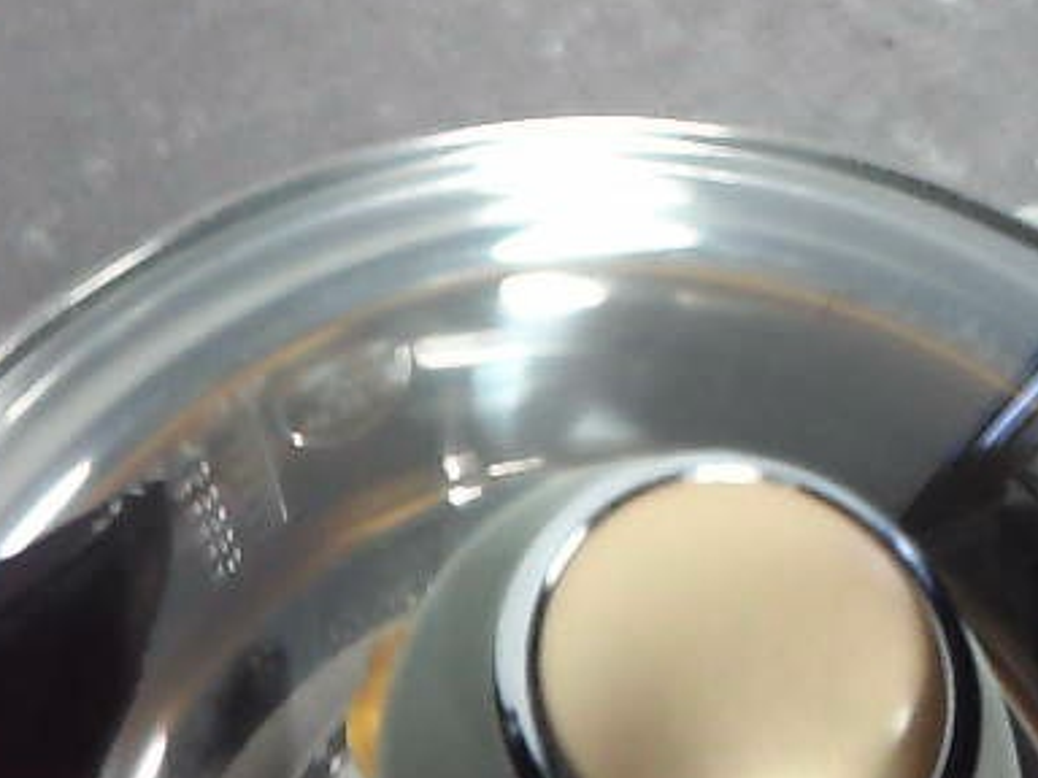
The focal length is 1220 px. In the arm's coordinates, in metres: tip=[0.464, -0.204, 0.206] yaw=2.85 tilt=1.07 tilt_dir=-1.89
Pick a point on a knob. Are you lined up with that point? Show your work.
Knob: pixel (744, 679)
Where the gripper would land if lowered straight down: (586, 516)
Offset right in the picture ~ 0.015 m
Offset up in the picture ~ -0.018 m
Picture right, in the arm's axes = (cos(yaw), sin(yaw)) = (cos(2.85), sin(2.85)) = (-0.958, 0.287)
Picture up, in the arm's axes = (-sin(yaw), cos(yaw)) = (-0.287, -0.958)
Move = offset right * picture right + offset up * picture up = 0.015 * (-0.958, 0.287) + (-0.018) * (-0.287, -0.958) = (-0.009, 0.022) m
Target = tip + move = (0.464, -0.204) + (-0.009, 0.022) = (0.455, -0.182) m
Length of the move = sqrt((-0.009)**2 + 0.022**2) = 0.024 m
Lined up (within 0.02 m)? 0.024 >= 0.02, so no
